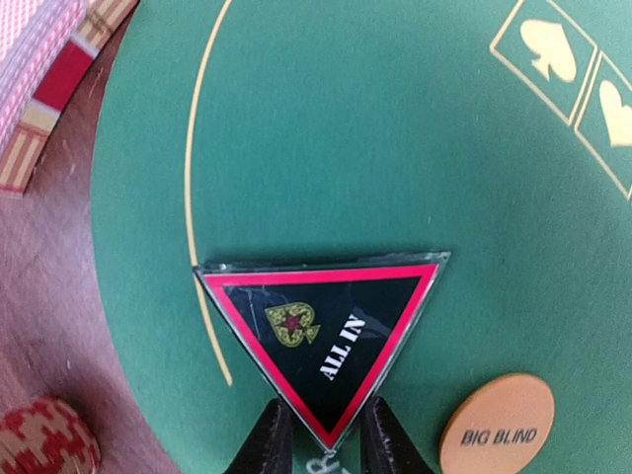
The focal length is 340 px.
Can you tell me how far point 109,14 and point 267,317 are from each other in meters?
0.116

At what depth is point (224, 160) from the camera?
0.305ft

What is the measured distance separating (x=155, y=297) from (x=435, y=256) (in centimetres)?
8.3

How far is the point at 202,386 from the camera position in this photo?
3.62 inches

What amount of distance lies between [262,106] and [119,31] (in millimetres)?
68

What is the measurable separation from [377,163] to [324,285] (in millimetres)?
38

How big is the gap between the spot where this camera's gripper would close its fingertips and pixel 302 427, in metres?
0.009

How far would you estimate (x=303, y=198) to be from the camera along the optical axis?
0.308ft

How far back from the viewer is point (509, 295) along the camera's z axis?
97 mm

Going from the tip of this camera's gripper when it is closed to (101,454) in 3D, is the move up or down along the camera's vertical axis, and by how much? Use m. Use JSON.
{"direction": "down", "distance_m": 0.032}

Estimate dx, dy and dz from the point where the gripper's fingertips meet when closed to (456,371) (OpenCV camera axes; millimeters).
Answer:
(42, -11, 3)

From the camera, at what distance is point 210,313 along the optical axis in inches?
3.64

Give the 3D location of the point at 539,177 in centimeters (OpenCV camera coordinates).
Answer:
(7.5, -2.0, 9.7)

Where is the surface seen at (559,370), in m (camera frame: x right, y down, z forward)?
(0.091, 0.052, 0.098)

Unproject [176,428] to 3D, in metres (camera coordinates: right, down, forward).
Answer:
(-0.048, 0.064, 0.091)

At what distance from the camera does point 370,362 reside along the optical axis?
0.285ft

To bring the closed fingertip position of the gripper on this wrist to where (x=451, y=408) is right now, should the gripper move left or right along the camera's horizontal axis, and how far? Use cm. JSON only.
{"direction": "right", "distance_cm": 4.2}

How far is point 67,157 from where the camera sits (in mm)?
93

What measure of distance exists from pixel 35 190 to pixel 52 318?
48mm

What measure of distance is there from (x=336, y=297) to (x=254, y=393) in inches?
1.60

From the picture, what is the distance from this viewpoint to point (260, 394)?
93mm

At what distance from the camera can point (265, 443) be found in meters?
0.067
